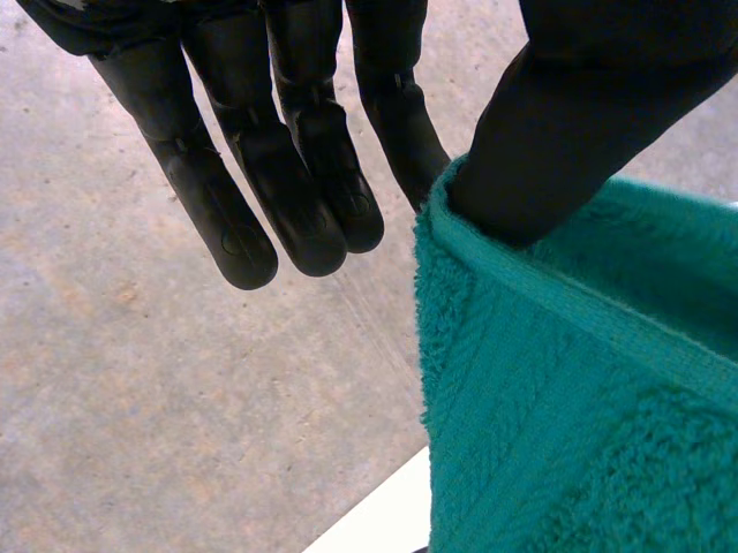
please estimate depth for point (329, 476)
Give it in cm. Reply in plain English.
Answer:
It's 62.4 cm away.
How far is point (31, 46) from me, looking through this camera, in cm? Reply in plain English.
Answer:
I'd say 57.5 cm.
What's the depth to point (25, 201), in cm? Reply in plain English.
Answer:
Looks like 55.4 cm.
Can you measure point (25, 201) to point (31, 46), in cm? Reply in plain English.
Answer:
Estimated: 20.2 cm.
